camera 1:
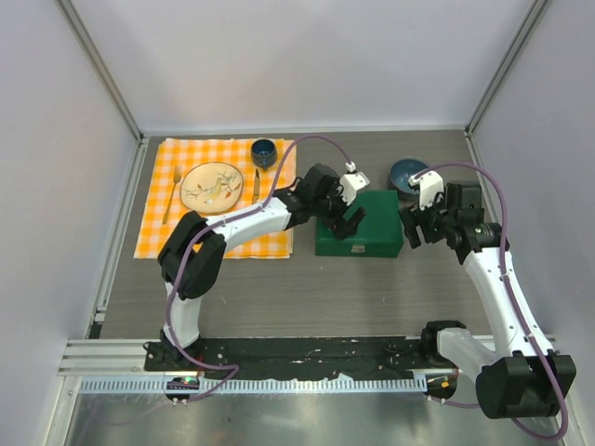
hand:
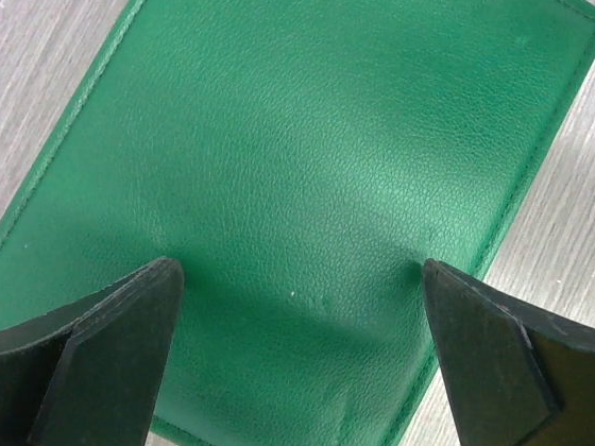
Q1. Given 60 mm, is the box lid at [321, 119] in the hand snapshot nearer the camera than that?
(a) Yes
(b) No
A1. (b)

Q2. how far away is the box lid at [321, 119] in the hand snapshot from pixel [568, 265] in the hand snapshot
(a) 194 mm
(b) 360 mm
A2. (a)

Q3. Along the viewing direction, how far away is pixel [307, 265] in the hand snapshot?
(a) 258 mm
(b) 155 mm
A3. (b)

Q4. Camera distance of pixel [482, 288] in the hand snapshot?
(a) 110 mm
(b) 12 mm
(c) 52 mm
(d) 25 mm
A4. (a)

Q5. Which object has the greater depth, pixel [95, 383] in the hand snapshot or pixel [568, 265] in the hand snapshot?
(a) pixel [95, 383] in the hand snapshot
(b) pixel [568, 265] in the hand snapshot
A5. (b)

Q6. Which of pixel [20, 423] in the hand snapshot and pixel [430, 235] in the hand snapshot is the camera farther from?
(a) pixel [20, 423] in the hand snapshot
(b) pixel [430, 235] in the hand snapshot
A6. (b)

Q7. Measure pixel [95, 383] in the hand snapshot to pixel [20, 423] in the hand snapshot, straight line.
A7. 23 mm.

